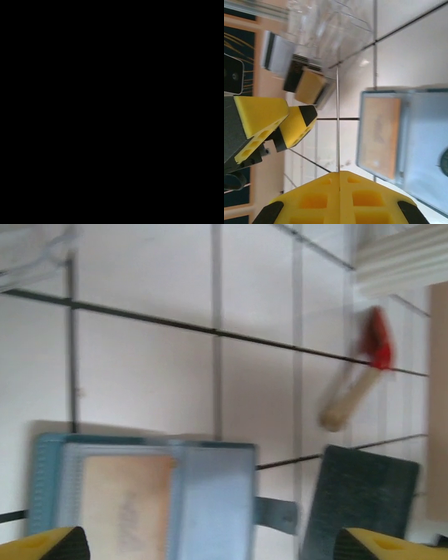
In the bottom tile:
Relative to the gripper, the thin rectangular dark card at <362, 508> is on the right.
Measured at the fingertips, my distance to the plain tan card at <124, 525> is 8.9 cm.
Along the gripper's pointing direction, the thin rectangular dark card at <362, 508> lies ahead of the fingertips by 4.6 cm.
